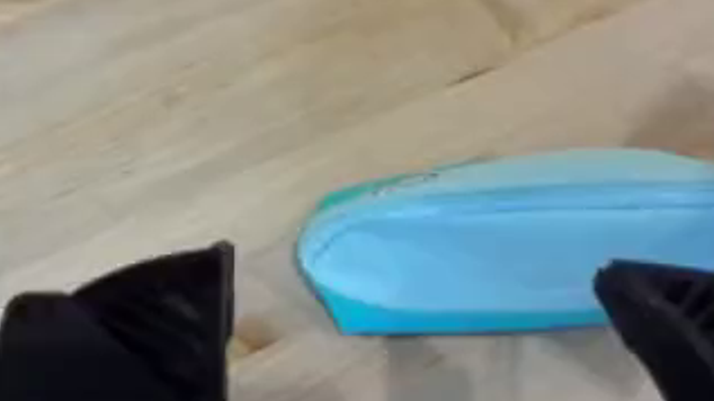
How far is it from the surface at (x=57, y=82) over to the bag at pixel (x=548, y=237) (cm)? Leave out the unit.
27

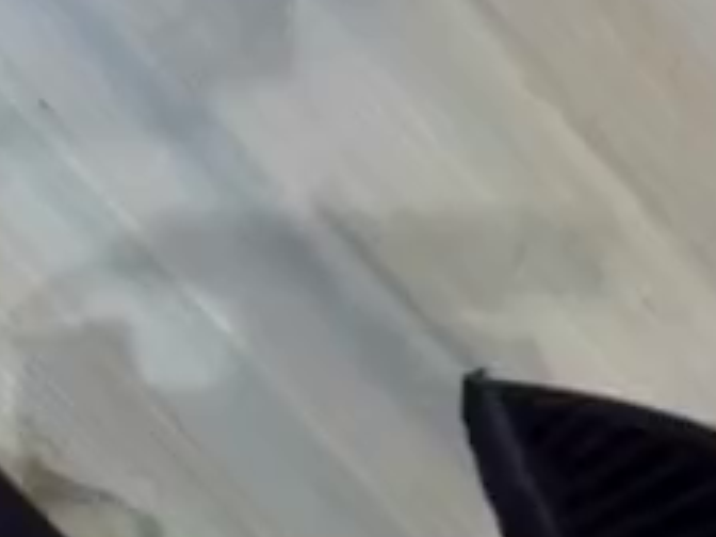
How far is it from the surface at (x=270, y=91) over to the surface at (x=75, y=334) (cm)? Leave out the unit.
11

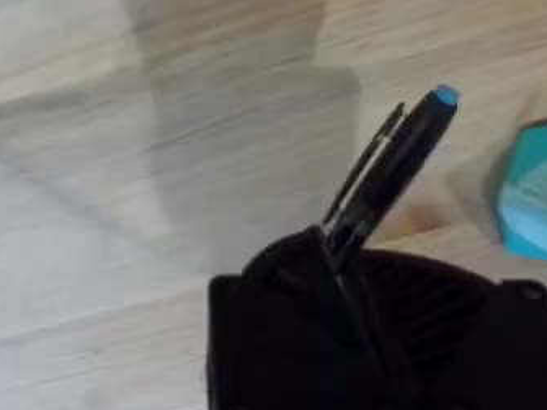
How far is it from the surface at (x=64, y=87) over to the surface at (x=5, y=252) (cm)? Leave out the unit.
10

